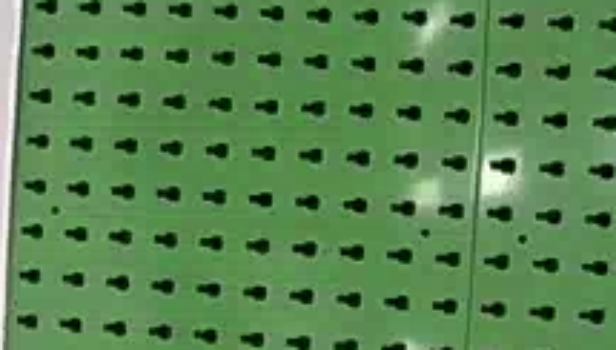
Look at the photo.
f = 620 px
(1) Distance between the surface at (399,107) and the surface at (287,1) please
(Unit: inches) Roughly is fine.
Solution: 6 inches.
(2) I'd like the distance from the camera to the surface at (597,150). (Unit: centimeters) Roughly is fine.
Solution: 68 centimeters.
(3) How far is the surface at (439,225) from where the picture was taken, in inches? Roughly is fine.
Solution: 26 inches.
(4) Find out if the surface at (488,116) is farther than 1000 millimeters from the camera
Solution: No.
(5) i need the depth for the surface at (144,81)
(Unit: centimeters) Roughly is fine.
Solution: 66 centimeters.
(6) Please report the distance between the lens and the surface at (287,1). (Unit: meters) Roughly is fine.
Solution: 0.67 meters.
